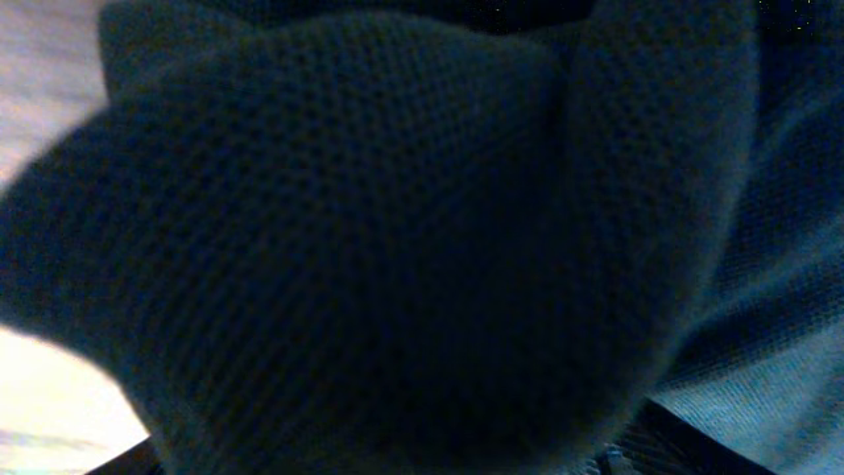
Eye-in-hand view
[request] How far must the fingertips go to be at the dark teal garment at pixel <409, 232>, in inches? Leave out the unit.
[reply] 2.0
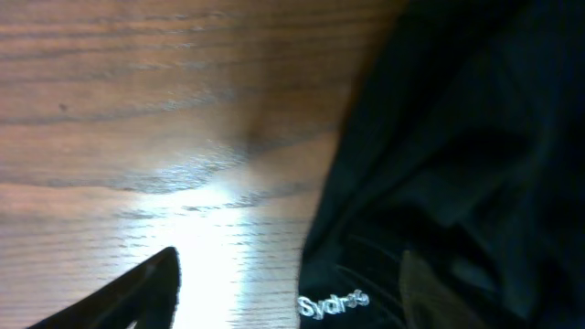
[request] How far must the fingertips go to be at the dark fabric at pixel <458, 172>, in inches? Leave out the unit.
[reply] 3.4
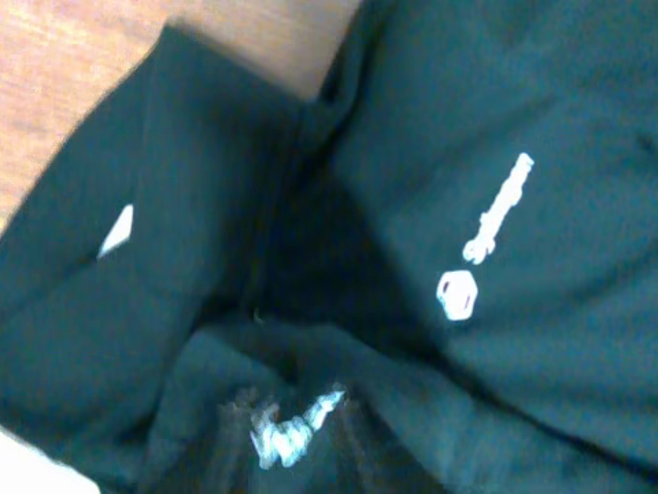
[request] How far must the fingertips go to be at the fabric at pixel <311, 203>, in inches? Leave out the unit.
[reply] 5.3
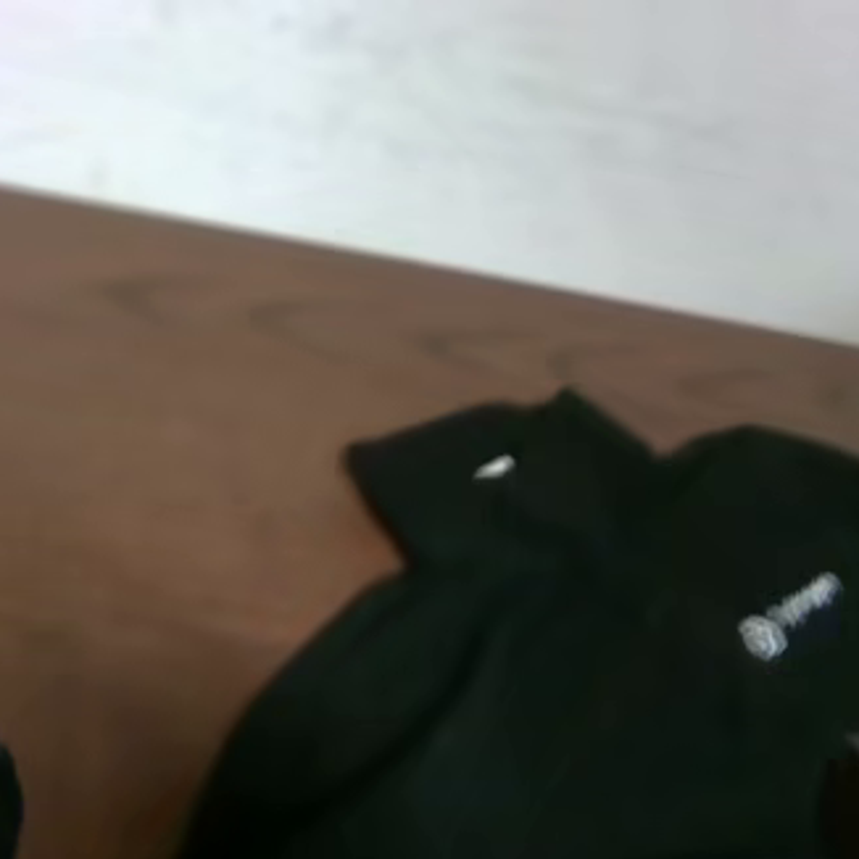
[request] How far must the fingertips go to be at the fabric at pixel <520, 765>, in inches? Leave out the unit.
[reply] 11.0
